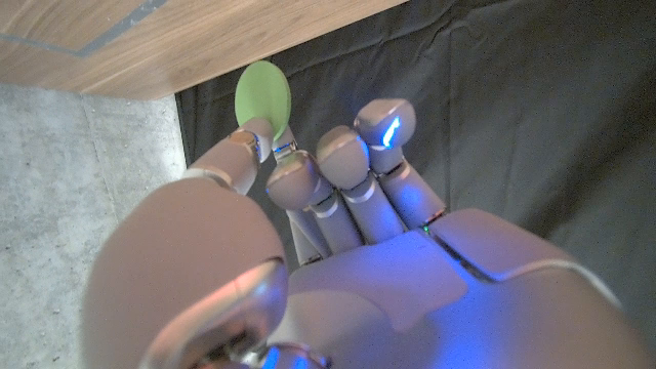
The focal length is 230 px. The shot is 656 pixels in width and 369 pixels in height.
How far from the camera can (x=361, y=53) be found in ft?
1.579

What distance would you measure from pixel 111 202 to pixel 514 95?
3.151 ft

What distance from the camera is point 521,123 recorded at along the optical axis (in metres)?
0.414

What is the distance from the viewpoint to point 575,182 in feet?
1.331

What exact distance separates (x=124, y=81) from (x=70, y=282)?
0.456 metres

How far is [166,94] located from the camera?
67.6 cm

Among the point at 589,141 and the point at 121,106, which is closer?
the point at 589,141

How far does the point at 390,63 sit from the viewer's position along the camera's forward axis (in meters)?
0.467

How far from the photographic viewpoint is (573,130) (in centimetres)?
39.2

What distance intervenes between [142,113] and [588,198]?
3.507 feet

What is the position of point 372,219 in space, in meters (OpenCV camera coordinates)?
(0.020, 0.011, 0.091)

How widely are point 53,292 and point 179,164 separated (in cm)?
40.9

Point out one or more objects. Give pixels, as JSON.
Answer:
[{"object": "coin", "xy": [262, 96]}]

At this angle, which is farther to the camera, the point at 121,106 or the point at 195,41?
the point at 121,106

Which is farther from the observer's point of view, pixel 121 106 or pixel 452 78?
pixel 121 106

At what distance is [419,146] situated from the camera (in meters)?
0.481

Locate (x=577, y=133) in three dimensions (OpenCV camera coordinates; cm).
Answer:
(43.6, -9.0, 39.1)

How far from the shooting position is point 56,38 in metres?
0.358
